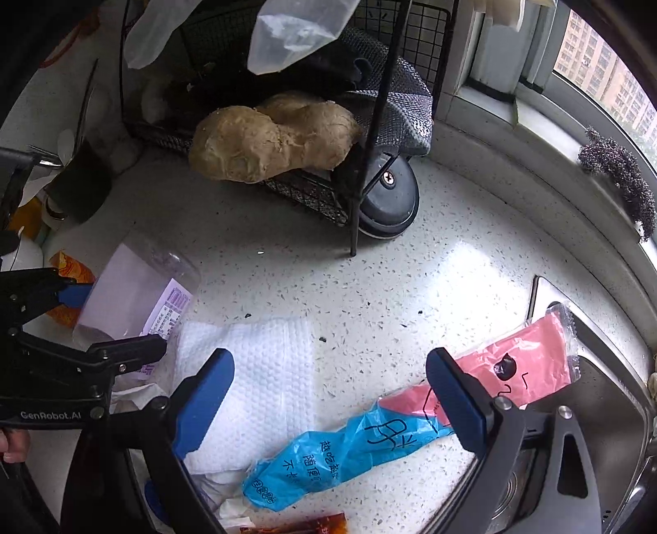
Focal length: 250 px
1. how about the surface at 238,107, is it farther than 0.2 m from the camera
no
